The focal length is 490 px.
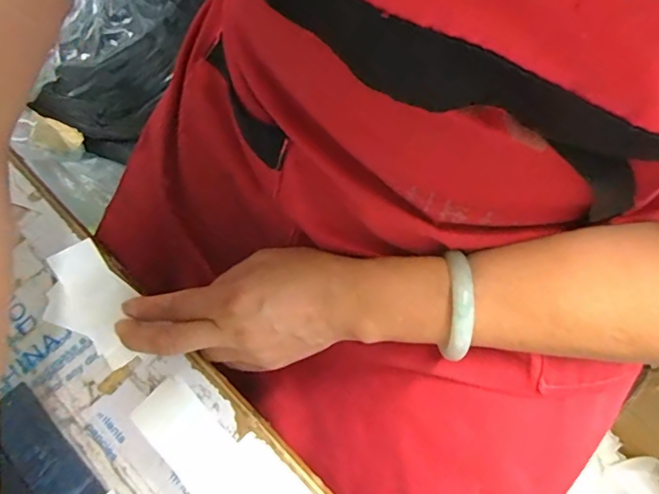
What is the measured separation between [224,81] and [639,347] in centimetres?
32.9

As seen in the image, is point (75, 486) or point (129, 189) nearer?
point (75, 486)

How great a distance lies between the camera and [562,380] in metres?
0.332

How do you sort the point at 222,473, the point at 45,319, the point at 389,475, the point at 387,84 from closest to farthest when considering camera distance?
the point at 387,84
the point at 222,473
the point at 45,319
the point at 389,475

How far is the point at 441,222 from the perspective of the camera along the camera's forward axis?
0.952 ft

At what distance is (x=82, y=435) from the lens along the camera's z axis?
1.027 feet

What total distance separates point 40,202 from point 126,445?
0.185 metres

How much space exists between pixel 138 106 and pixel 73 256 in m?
0.682

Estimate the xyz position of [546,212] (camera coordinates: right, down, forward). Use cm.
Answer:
(12.8, -2.0, 28.4)

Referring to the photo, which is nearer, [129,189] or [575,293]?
[575,293]

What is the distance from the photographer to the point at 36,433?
1.031ft

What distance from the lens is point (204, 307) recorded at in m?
0.300

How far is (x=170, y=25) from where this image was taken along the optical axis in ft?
2.778

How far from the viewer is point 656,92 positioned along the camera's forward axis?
0.171 metres

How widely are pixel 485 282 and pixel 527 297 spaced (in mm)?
25

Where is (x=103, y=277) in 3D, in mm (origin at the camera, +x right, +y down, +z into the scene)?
(-152, 20, 332)

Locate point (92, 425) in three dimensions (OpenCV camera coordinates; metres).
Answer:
(-0.151, 0.114, 0.315)

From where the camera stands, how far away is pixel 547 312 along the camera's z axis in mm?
272

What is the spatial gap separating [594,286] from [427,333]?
3.86 inches

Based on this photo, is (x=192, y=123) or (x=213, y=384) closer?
(x=213, y=384)

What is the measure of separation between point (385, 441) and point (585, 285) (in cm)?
19.5

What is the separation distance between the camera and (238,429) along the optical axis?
31.0 cm

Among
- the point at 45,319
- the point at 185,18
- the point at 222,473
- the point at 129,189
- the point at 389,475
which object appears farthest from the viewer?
the point at 185,18
